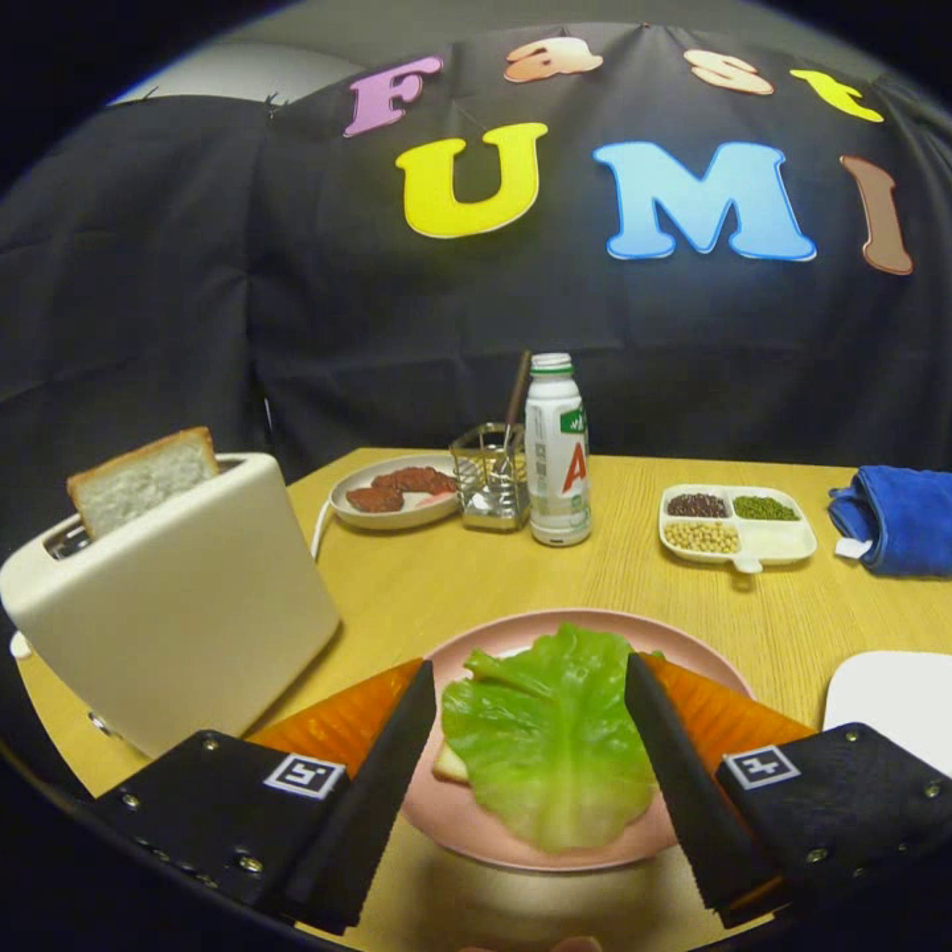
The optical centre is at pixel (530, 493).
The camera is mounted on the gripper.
(1) Determine the vector, in centimetres, from the camera's origin to the green lettuce leaf, with components along x right, y down, z forward.
Solution: [0.7, 13.9, 17.3]
(2) pos of the cream toaster relative to cam, x right, y down, z forward, in centimetres
Solution: [-18.8, 8.2, 17.3]
(3) Express the location of the bottle relative to the camera as a 3D vector in centimetres, with the axes being x right, y down, z forward.
Solution: [2.5, -4.3, 37.8]
